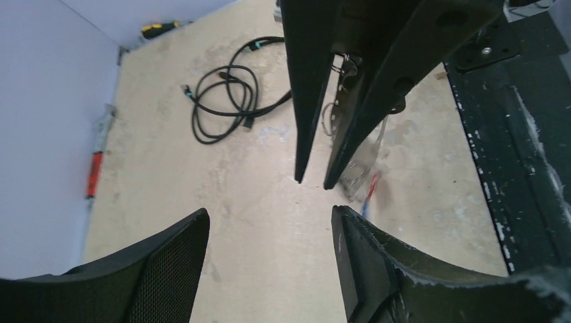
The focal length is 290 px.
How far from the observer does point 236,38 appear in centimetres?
59.7

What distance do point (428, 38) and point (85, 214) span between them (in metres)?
0.745

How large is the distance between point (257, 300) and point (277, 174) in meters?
0.182

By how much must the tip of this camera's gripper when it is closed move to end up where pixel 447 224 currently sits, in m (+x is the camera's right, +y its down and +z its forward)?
(0.192, 0.046, 0.187)

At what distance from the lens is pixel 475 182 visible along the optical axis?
0.337 meters

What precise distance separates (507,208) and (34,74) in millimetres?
855

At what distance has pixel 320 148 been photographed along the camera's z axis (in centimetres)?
43.4

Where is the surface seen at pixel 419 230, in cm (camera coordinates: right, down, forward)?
(15.5, 8.0, 34.5)

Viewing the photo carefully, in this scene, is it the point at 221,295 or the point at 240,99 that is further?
the point at 240,99

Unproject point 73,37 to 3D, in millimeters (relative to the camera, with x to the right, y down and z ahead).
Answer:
(-522, -305, 690)

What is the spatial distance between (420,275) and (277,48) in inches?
20.90

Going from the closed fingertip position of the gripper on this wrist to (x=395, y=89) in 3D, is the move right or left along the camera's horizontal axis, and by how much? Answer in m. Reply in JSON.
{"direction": "right", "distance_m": 0.050}

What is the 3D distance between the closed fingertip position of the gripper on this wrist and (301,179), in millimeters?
27

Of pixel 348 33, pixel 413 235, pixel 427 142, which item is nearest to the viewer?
pixel 348 33

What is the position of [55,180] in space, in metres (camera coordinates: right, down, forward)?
(-0.488, 0.033, 0.596)

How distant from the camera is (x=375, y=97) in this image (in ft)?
0.387

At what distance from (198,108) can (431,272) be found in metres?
0.564

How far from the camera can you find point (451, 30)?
8.9cm

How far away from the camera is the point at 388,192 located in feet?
1.229

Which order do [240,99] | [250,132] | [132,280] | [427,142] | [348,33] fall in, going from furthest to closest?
1. [240,99]
2. [250,132]
3. [427,142]
4. [348,33]
5. [132,280]

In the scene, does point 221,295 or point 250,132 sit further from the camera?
point 250,132

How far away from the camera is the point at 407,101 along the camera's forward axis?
403mm

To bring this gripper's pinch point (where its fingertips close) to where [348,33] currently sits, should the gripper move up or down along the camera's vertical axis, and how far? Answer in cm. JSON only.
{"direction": "up", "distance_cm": 7.6}

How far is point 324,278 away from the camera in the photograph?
0.371 meters

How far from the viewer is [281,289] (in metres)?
0.390

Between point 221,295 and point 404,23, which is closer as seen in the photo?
point 404,23

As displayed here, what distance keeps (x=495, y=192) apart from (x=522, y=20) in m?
0.229
